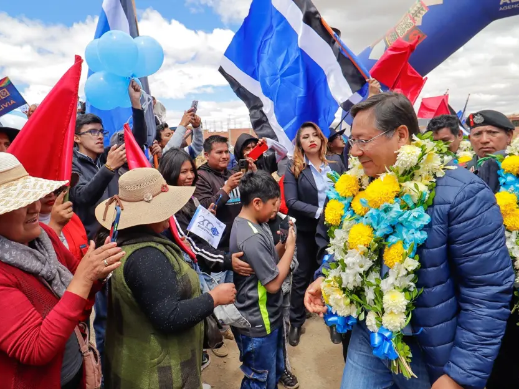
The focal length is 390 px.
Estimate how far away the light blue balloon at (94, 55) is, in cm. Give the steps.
Edges: (90, 41), (96, 72)
Actual size ≈ 34.9 cm
Size in pixels = √((96 − 90)² + (72 − 41)²) = 32 px
Depth = focal length × actual size ÷ size in pixels = 390 × 34.9 ÷ 32 = 425.3 cm
